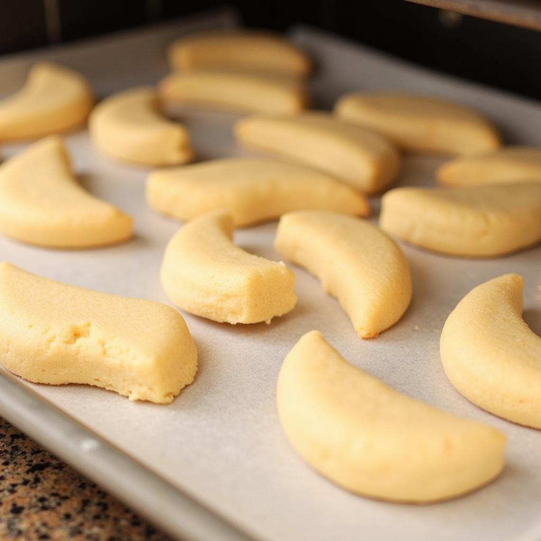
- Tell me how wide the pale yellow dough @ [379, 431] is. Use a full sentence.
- The real width of the pale yellow dough @ [379, 431] is roughly 30mm.
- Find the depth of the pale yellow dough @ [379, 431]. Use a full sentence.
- The distance between the lens and the pale yellow dough @ [379, 431] is 360mm.
